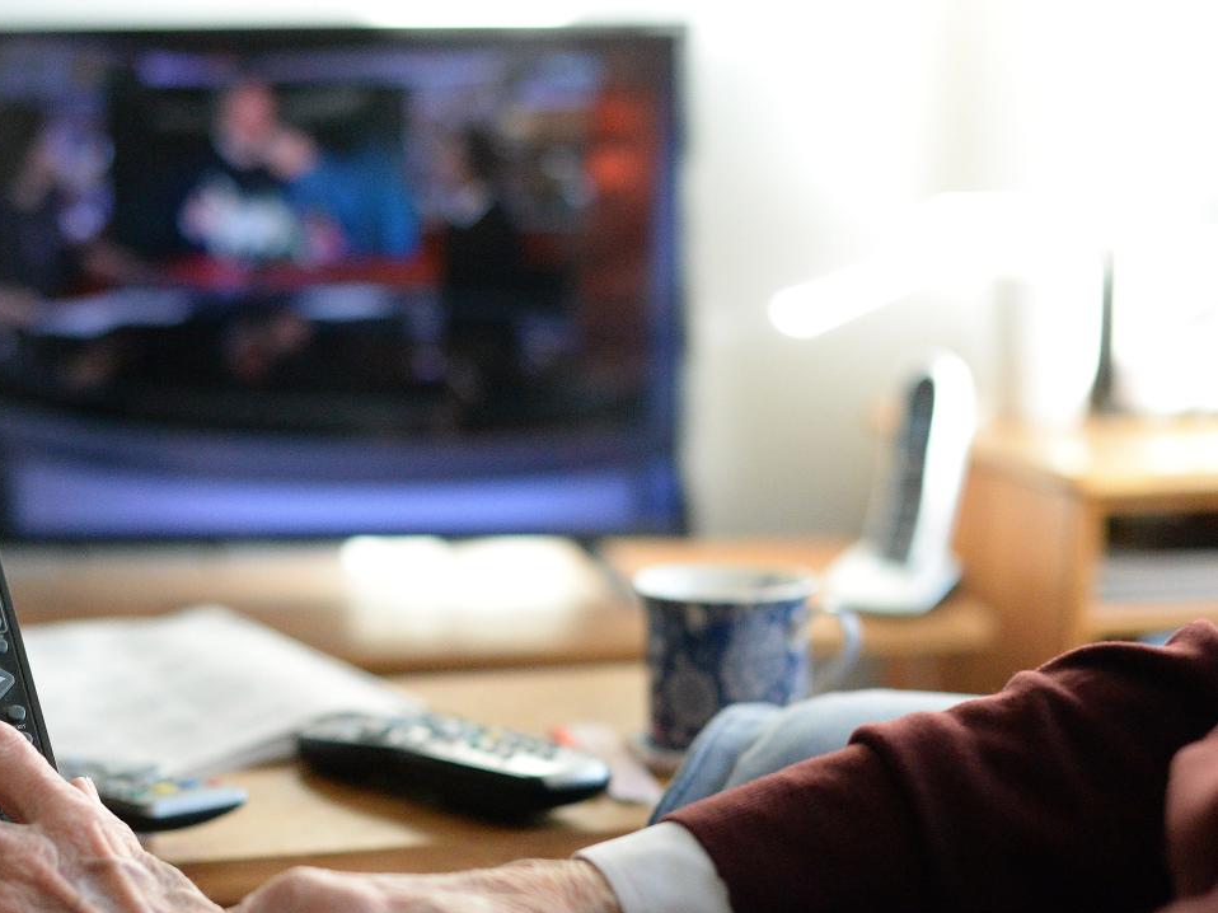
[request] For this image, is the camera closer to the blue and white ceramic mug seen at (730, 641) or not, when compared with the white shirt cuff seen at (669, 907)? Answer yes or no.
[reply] No
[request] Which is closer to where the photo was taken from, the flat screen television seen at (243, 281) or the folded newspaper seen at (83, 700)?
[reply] folded newspaper
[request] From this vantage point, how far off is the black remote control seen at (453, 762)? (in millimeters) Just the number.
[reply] 1393
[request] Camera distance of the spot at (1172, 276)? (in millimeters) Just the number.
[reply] 2430
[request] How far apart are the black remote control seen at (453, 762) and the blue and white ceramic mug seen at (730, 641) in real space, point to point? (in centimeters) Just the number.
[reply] 19.5
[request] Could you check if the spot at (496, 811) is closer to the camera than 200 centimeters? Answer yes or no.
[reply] Yes
